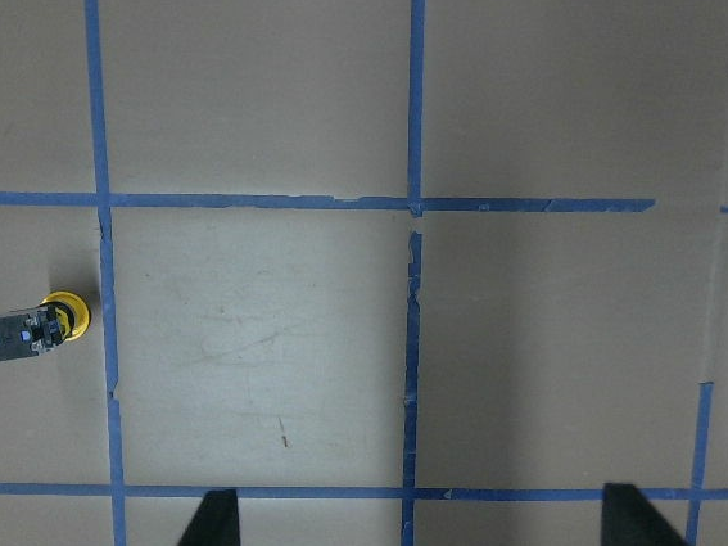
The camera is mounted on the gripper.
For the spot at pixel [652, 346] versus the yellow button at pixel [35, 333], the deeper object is the spot at pixel [652, 346].
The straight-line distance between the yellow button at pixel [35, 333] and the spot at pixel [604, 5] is forty-six centimetres.
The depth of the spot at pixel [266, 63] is forty-five centimetres.
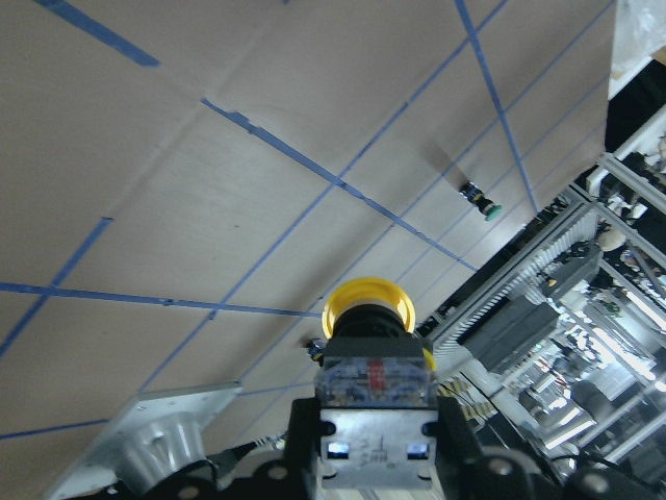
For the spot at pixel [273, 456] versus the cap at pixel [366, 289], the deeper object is the cap at pixel [366, 289].
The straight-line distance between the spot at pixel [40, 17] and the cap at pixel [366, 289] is twenty-seven centimetres.
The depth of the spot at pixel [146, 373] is sixty-nine centimetres.
